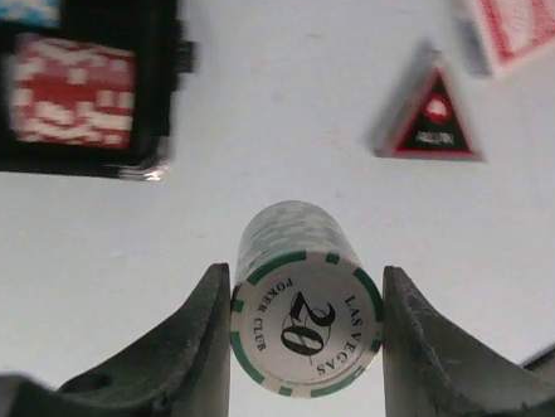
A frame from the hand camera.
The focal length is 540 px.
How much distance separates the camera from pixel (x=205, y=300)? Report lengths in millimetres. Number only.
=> 111
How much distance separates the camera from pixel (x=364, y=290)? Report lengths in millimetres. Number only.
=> 136
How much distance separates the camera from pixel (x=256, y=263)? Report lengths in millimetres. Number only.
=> 137
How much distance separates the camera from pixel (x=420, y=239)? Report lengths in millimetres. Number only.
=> 317
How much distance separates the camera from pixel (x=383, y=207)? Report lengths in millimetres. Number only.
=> 306
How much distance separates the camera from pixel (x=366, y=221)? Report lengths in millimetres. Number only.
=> 303
